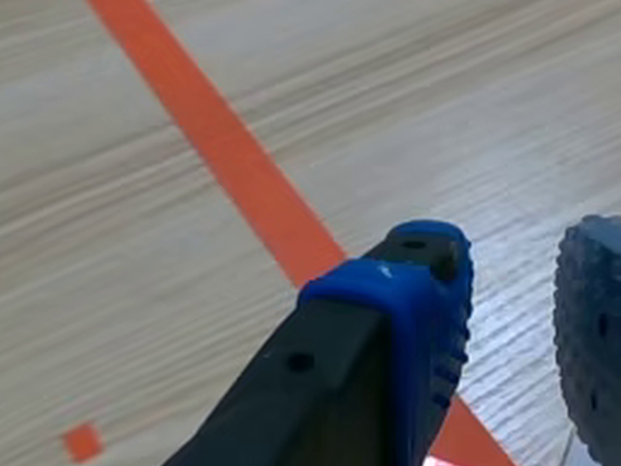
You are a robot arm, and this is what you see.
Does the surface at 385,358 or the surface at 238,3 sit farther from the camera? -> surface at 238,3
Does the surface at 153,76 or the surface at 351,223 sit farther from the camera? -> surface at 153,76
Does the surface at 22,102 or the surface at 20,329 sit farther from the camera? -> surface at 22,102
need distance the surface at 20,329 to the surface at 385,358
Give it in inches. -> 7.4
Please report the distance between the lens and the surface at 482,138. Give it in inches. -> 13.1
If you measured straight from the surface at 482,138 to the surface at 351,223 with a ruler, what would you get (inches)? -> 2.4
